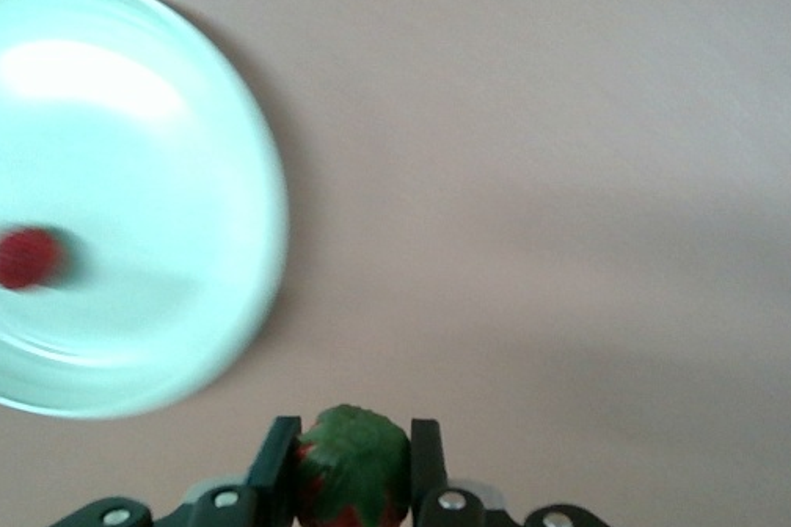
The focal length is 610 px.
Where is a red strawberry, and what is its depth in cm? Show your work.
Location: (27, 256)
Opposite edges: (25, 228), (25, 286)
Apparent size = 286 - 228 = 58 px
True size ≈ 2.6 cm
Depth = focal length × true size / apparent size = 610 × 2.6 / 58 = 27.3 cm
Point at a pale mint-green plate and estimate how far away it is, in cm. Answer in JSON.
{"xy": [54, 99], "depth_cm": 26.9}
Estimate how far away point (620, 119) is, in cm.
26.7
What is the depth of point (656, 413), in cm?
29.6
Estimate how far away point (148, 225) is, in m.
0.280
